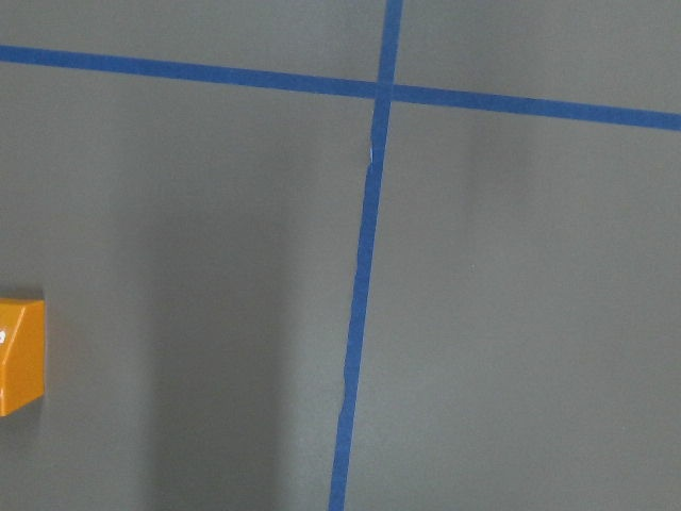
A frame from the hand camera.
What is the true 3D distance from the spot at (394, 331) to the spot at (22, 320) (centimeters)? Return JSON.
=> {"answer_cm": 22.9}
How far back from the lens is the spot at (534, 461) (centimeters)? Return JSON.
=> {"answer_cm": 32.0}
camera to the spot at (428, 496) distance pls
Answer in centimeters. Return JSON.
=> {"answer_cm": 32.3}
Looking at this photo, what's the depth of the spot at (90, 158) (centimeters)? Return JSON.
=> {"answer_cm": 31.0}
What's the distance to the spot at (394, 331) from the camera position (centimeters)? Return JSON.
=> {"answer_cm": 31.5}
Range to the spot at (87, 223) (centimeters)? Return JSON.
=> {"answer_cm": 31.4}
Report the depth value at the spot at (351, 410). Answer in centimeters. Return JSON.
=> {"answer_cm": 32.0}
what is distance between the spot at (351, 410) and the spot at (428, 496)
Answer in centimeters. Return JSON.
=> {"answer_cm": 7.7}
